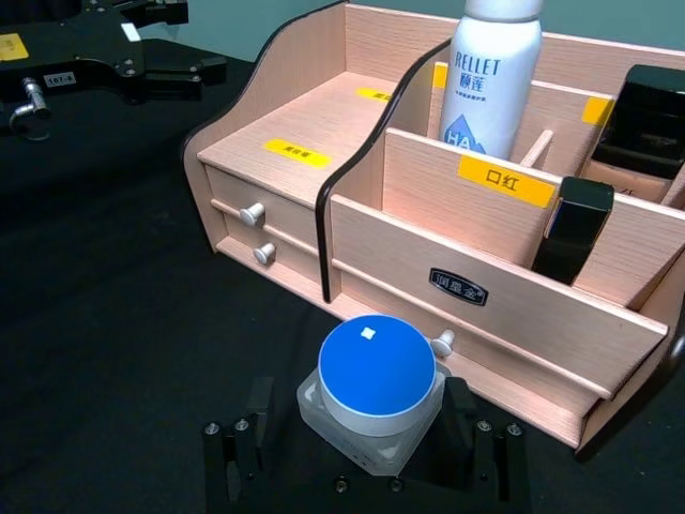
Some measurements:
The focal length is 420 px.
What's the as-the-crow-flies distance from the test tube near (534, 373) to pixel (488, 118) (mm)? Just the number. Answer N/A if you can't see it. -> N/A
